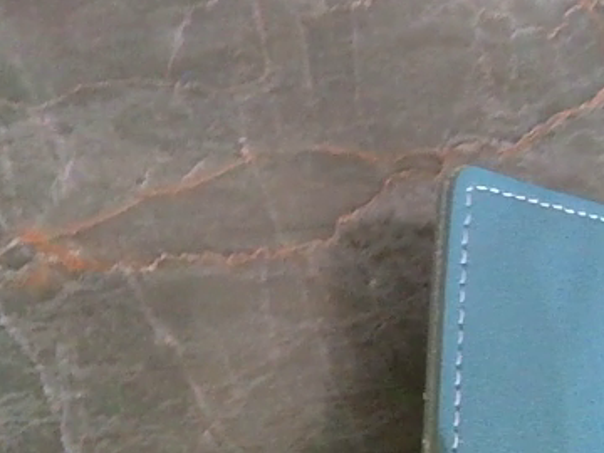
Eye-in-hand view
please estimate depth for the spot at (437, 265)
Answer in cm. A rough figure will do. Write numbers in words.
Answer:
ten centimetres
What's the 3D distance the spot at (205, 426) to the spot at (437, 265)? Answer in cm. A rough figure will do. Write numbers in words.
Answer:
four centimetres
What depth does the camera see the spot at (205, 426) at? Answer in cm. A rough figure will do. Write numbers in words.
Answer:
ten centimetres
Guess how far the spot at (39, 185) is from the lens. Answer in cm. A rough figure will do. Write numbers in words.
Answer:
ten centimetres
Kindly provide the distance between the spot at (334, 301) and the spot at (480, 328). Answer in cm. A rough figure will do. Write numbers in words.
Answer:
three centimetres
From the camera, how far is the spot at (334, 301)? Answer in cm. A rough figure will do. Write numbers in words.
Answer:
eleven centimetres
What distance separates the spot at (465, 307) from the camera? Answer in cm. A rough figure will do. Write numbers in words.
Answer:
ten centimetres
